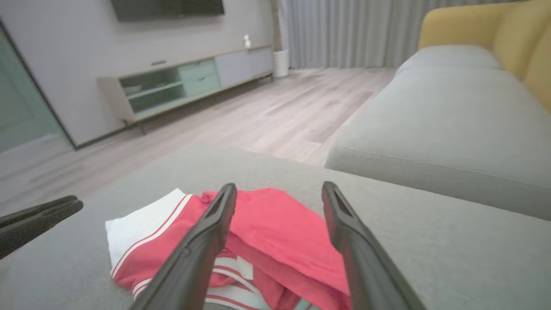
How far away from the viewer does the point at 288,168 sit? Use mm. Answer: 450
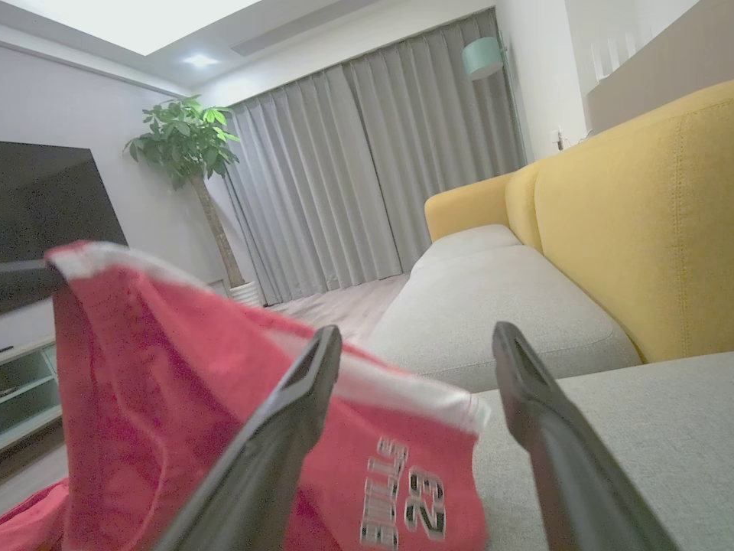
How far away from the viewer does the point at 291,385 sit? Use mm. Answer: 89
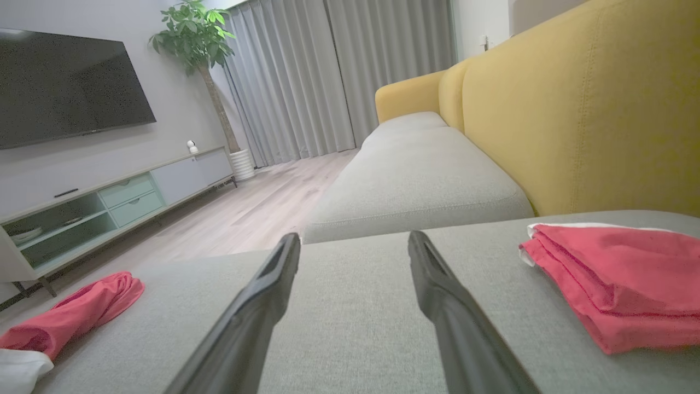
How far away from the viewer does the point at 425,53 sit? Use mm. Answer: 3235
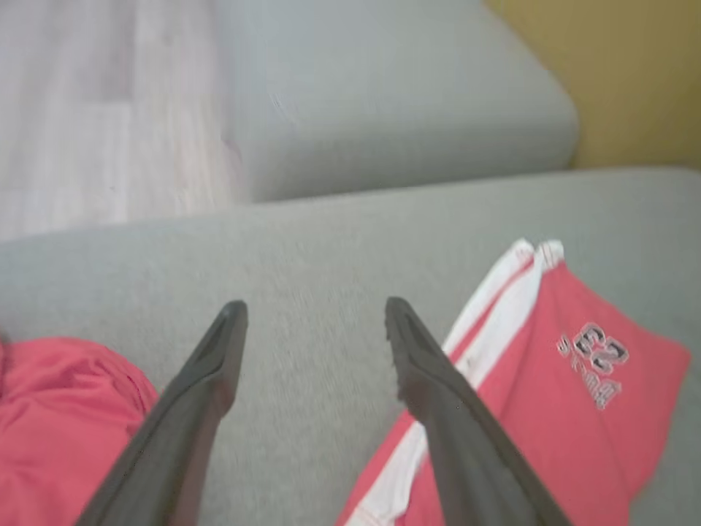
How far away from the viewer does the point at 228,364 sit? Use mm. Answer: 80
